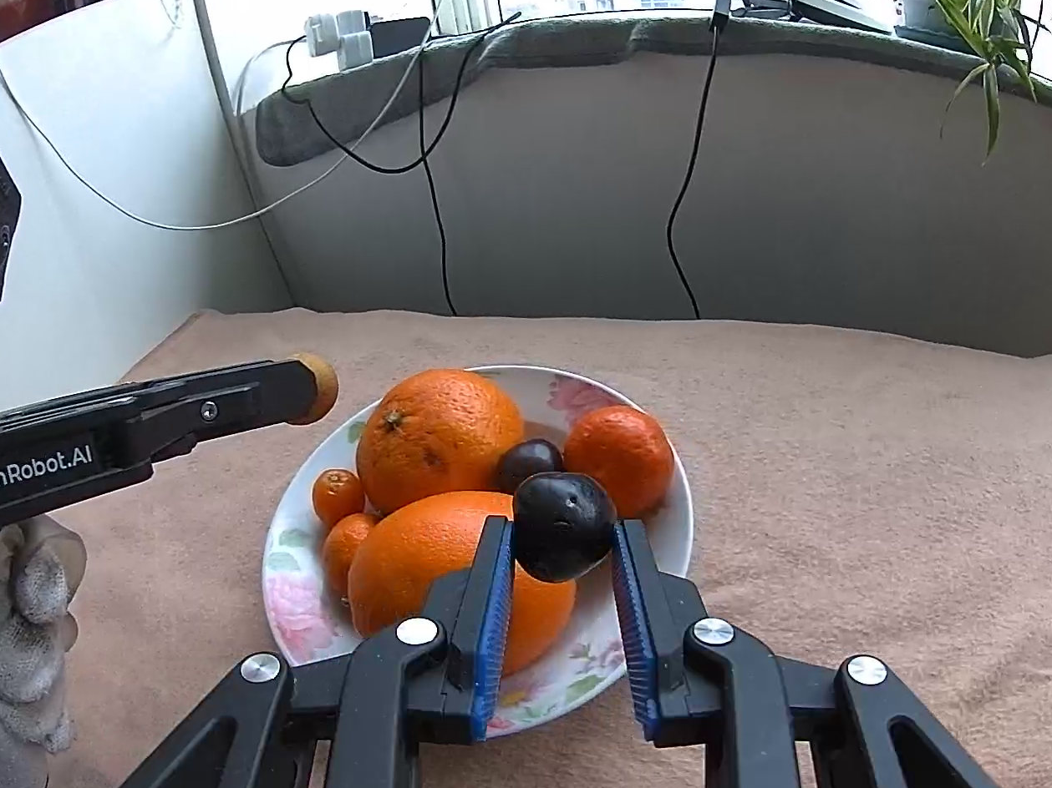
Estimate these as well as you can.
Can you estimate how wide the dark plum at (565, 518) actually is in inches?
Answer:
0.9 inches
distance camera the flowered plate
(in inches)
Answer:
6.8 inches
